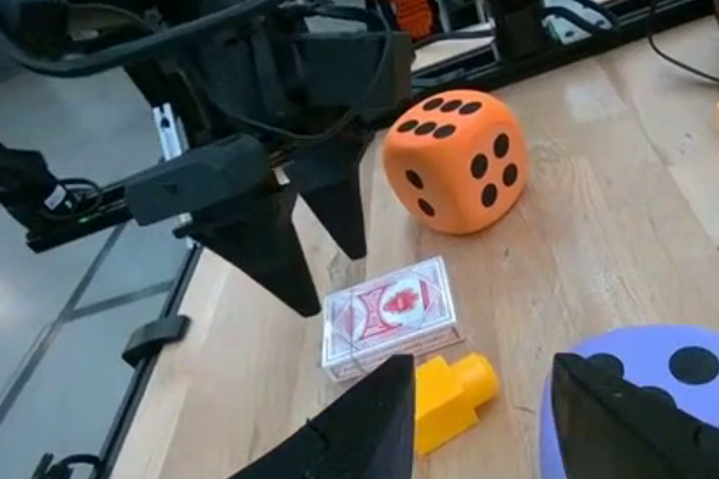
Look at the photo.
The orange die lies at roughly 38.3 centimetres from the camera.
To fit around the orange die, the fingers should spread 10.2 centimetres.
